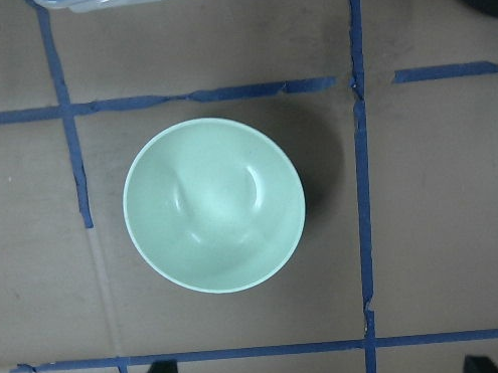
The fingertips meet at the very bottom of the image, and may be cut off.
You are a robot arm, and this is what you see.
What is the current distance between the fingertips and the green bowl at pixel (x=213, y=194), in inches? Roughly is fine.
~10 inches

